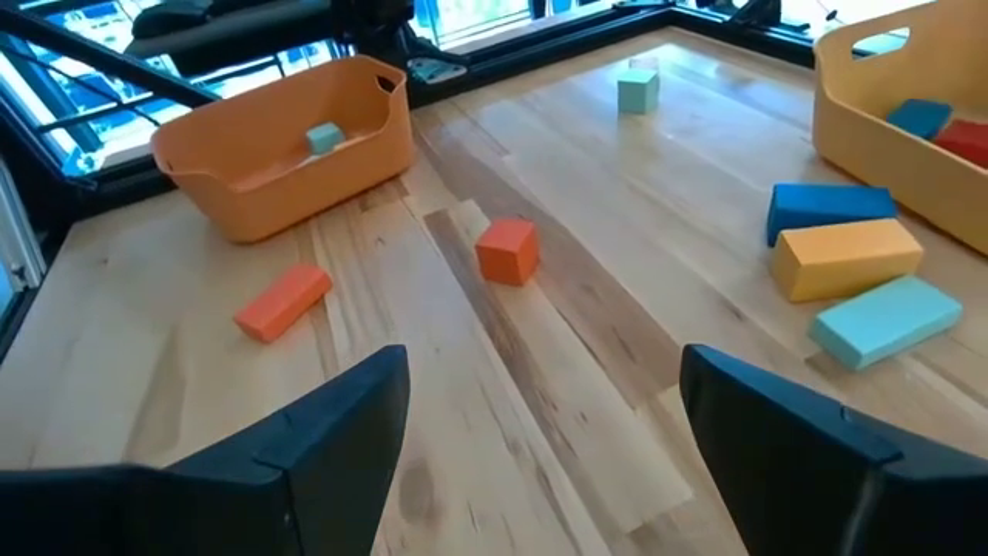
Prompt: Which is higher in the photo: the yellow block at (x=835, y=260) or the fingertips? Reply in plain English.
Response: The yellow block at (x=835, y=260) is higher in the photo.

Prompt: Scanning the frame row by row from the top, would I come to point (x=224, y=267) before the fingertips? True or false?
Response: True.

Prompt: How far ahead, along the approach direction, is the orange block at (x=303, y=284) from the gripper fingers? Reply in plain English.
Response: Moving straight along its axis, the tool tip reaches the level of the orange block at (x=303, y=284) after 22.1 cm.

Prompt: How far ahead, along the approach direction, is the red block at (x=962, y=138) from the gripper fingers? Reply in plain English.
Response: Moving straight along its axis, the tool tip reaches the level of the red block at (x=962, y=138) after 25.1 cm.

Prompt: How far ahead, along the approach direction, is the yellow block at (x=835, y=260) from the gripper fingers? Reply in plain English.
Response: Moving straight along its axis, the tool tip reaches the level of the yellow block at (x=835, y=260) after 14.9 cm.

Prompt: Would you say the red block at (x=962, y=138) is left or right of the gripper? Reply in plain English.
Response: To line up with the red block at (x=962, y=138), the gripper must shift right.

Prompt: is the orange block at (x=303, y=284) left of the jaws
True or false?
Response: true

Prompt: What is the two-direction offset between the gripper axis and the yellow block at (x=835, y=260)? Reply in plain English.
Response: To center the yellow block at (x=835, y=260) on the tool axis, the gripper moves 16.1 cm to the right and 2.6 cm down.

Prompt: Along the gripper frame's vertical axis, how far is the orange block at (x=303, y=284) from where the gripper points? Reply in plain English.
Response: The up/down offset of the orange block at (x=303, y=284) from the tool axis, in the end effector's frame, is 6.7 cm down.

